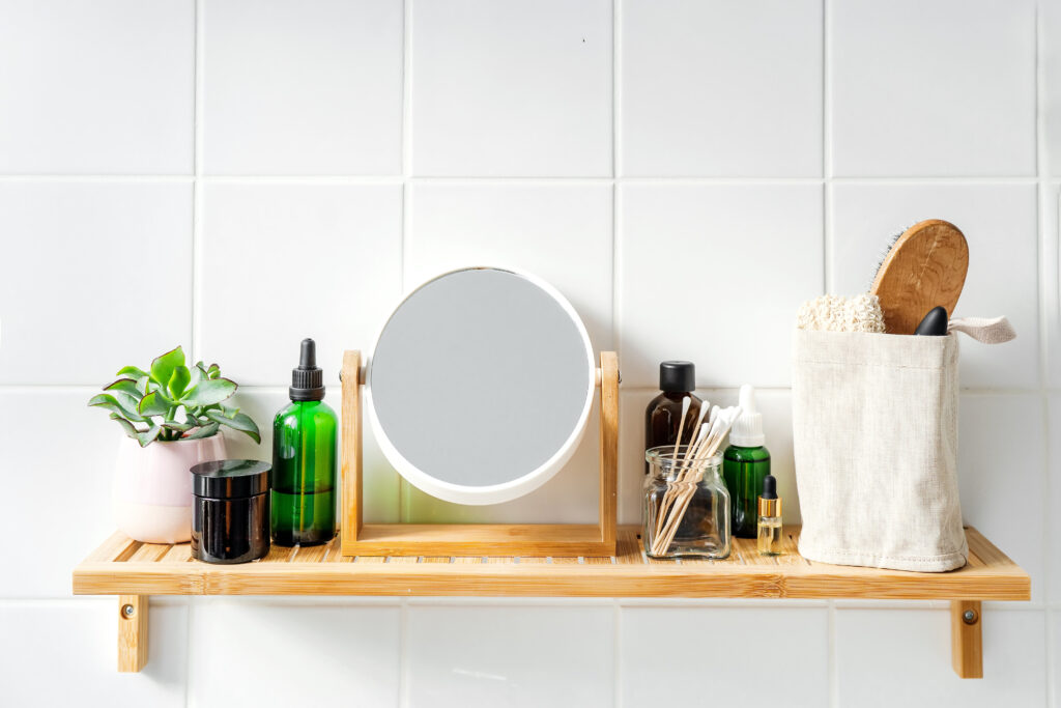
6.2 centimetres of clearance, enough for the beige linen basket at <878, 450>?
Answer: no
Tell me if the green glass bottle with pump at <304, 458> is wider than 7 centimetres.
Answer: no
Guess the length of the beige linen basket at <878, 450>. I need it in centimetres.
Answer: 12.3 centimetres
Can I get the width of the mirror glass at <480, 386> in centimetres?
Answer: 13.2 centimetres
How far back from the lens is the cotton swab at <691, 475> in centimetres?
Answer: 62.6 centimetres
